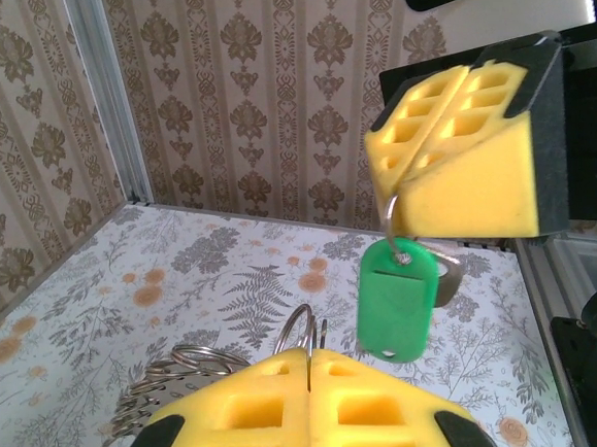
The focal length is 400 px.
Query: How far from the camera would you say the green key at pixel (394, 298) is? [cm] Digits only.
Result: 11.3
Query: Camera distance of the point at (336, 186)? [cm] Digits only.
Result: 73.5
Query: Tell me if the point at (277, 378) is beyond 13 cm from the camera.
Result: no
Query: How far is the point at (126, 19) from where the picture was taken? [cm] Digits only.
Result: 65.1
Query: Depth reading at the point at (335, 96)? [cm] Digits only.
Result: 64.2
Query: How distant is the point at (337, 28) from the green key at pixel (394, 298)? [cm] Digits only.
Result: 56.2
